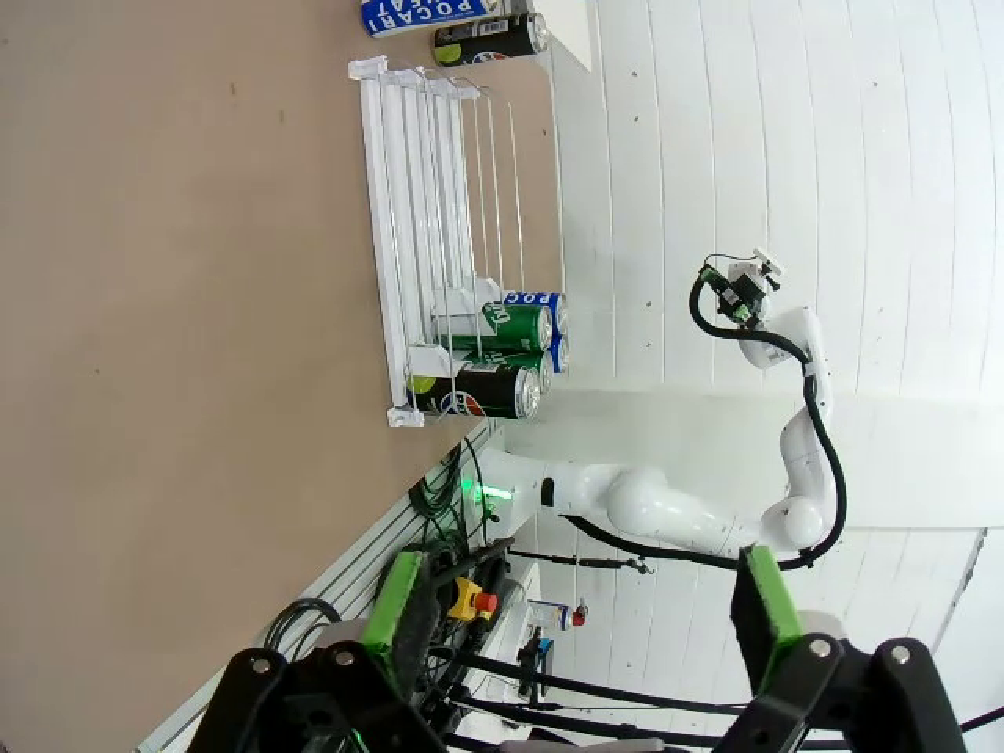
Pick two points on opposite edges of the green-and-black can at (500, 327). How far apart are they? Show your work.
True span ≈ 13.2 cm
Edge pixels: (436, 326), (551, 328)
Span in the image = sqrt((551 - 436)^2 + (328 - 326)^2) = 115 px
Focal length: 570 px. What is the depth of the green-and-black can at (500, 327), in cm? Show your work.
Depth = focal length * true span / span in the image = 570 * 13.2 / 115 = 65.4 cm
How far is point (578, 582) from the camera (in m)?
2.43
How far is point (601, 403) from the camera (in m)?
2.16
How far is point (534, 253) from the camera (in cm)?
101.8
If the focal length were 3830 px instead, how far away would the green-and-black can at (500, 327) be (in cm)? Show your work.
Depth = focal length * true span / span in the image = 3830 * 13.2 / 115 = 439.6 cm
